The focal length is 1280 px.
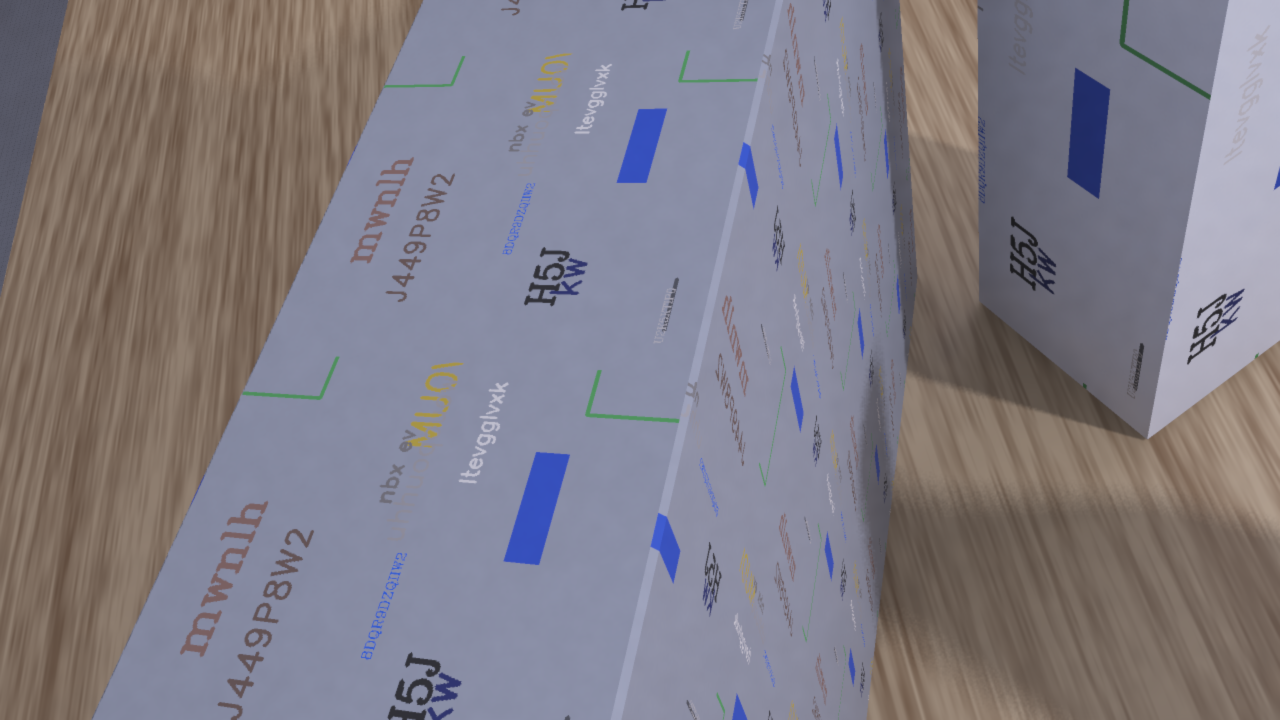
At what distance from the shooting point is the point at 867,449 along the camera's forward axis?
0.31 metres

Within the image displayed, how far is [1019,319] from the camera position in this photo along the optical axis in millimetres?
386

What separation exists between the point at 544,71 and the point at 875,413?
162 mm

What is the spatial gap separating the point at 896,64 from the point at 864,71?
0.202ft

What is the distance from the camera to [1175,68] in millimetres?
264

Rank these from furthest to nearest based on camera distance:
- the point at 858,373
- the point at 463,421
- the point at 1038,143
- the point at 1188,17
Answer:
the point at 1038,143 > the point at 858,373 > the point at 1188,17 > the point at 463,421

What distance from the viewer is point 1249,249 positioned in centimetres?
31.8

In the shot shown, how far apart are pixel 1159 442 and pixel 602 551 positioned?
27.2 cm

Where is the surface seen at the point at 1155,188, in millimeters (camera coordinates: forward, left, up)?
(293, -118, 39)

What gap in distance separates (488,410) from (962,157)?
0.33 meters

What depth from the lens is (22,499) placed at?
1.442 ft

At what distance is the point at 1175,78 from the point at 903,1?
0.24 m

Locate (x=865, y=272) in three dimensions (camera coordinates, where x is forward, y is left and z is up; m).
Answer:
(0.287, -0.051, 0.020)

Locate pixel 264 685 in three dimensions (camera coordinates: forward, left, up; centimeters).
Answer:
(13.4, 4.0, -3.4)

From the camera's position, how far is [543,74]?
184 mm

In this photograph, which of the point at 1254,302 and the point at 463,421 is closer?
the point at 463,421

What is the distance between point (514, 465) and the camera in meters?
0.14

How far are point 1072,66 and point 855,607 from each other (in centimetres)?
13.5

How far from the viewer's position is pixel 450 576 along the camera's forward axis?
0.450ft

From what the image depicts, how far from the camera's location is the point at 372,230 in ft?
0.56

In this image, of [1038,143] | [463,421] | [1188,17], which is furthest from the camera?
[1038,143]

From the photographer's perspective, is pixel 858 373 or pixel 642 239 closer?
pixel 642 239
